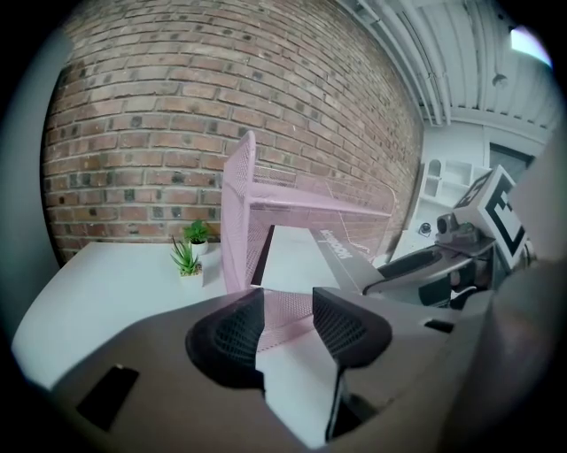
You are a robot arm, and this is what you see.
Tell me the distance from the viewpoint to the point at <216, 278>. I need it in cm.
It's 30.1 centimeters away.
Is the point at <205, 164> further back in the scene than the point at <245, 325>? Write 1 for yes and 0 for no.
1
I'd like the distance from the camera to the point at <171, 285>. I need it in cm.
The camera is 23.9 centimeters from the point at <171, 285>.
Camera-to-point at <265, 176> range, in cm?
It's roughly 48.4 centimeters from the lens.
